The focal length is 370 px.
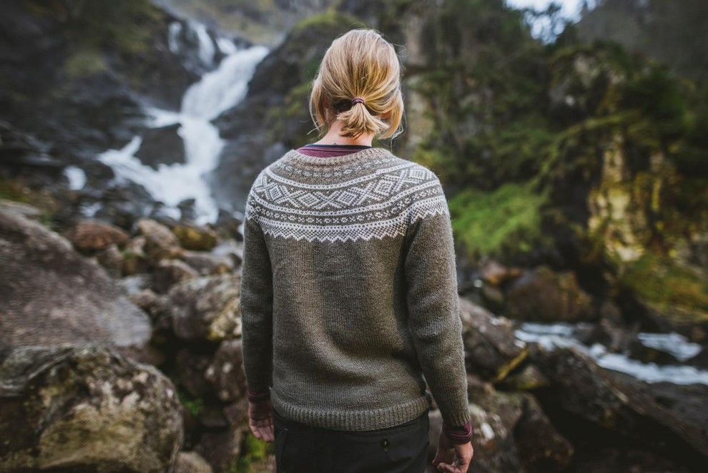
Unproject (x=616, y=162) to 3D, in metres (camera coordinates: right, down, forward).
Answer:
(7.92, -2.24, 11.23)

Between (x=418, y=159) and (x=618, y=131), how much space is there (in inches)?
418

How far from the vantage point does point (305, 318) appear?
1.39m

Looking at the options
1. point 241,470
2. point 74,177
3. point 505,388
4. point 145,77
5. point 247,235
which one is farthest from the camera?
point 145,77

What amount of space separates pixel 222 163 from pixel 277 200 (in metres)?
27.1

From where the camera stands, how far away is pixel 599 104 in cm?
1489

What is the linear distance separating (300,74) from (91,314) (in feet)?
109

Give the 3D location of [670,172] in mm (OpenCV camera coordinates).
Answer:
(8804, -1771, 10367)

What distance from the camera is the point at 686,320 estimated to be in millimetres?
8547

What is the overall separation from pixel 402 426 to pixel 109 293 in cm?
351

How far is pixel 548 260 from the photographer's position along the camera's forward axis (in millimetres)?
12352

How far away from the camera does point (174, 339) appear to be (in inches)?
138

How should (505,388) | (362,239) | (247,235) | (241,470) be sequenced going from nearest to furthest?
(362,239), (247,235), (241,470), (505,388)

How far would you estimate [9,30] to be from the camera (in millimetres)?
24094

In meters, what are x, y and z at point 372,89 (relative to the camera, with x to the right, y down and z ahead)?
(0.07, -0.53, 1.35)

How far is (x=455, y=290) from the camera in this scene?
1371 mm

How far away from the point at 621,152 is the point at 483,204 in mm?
7608

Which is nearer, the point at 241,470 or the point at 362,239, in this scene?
the point at 362,239

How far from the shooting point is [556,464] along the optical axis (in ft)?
11.7

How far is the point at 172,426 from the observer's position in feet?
7.28

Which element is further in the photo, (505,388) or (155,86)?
(155,86)

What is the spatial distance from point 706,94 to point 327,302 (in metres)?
22.3

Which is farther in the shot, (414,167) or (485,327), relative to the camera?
(485,327)
